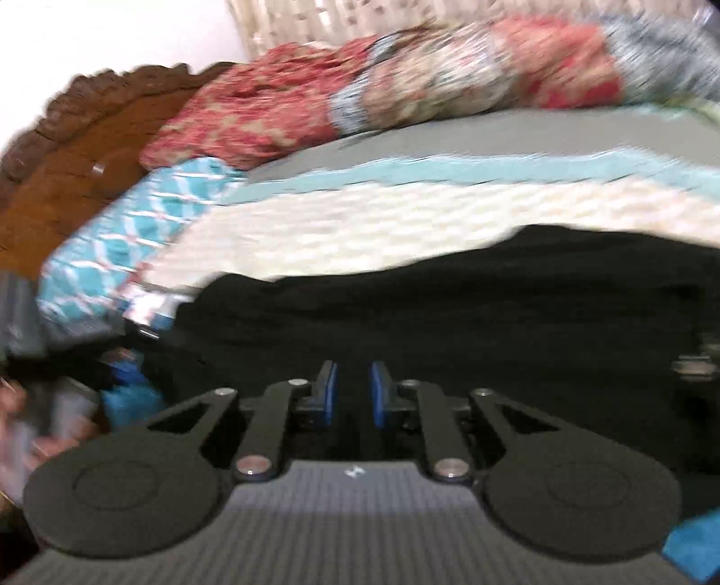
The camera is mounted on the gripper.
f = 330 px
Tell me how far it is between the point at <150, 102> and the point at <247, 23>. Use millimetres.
702 mm
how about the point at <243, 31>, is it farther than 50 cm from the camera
yes
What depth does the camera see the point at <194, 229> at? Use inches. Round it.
24 in
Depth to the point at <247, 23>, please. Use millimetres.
1163 mm
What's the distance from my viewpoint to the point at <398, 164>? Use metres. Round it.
0.49 m
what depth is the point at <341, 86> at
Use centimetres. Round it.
70 cm
